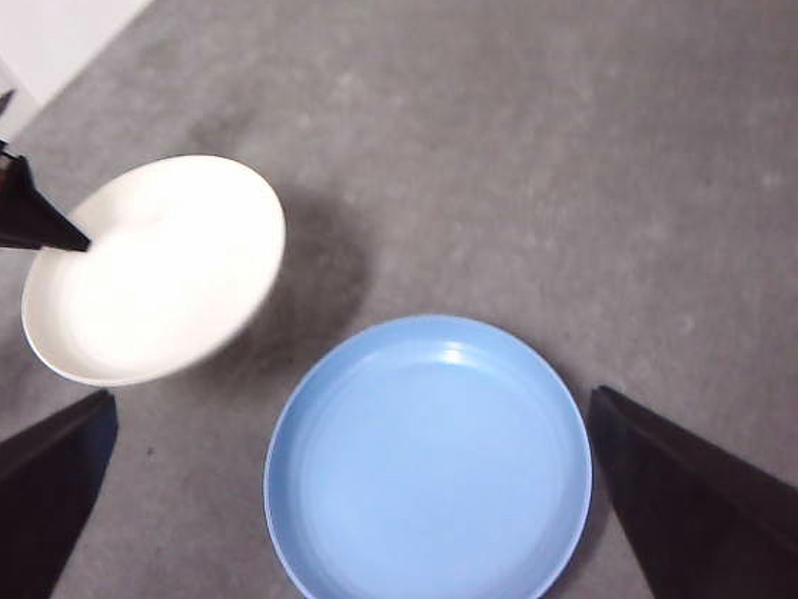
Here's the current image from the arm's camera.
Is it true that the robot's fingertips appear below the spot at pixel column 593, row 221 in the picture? yes
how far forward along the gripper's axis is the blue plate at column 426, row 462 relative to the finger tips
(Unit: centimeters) 22.9 cm
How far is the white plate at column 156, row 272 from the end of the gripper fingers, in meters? 0.401 m
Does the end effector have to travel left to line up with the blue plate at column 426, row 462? no
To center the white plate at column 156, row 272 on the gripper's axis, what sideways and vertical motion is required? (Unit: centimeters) left 15.0 cm and down 12.0 cm
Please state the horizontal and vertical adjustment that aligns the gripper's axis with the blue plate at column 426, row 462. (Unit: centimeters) right 4.7 cm and down 19.9 cm
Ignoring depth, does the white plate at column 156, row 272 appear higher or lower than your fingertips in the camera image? higher
